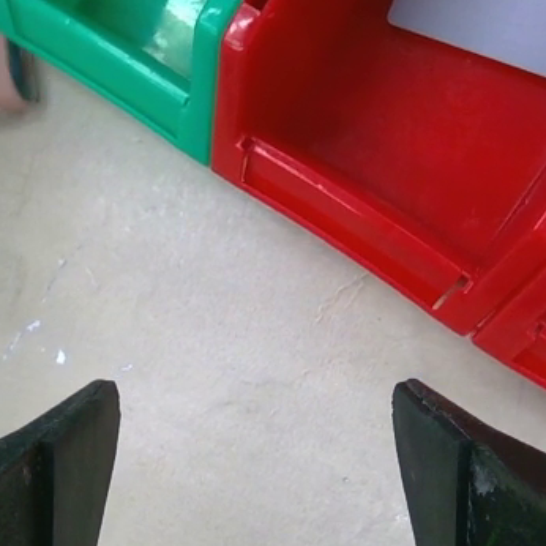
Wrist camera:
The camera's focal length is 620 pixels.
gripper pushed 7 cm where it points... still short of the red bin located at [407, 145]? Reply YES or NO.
YES
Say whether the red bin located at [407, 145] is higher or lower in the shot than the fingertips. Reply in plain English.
The red bin located at [407, 145] is higher in the shot.
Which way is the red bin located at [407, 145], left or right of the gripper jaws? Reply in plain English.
My answer: right.
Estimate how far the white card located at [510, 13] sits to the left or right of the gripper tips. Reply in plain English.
9.7 cm to the right to line up with the white card located at [510, 13].
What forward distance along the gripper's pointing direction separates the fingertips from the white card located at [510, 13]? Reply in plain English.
Approx. 15.8 cm.
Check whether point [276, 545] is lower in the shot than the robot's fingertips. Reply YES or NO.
YES.
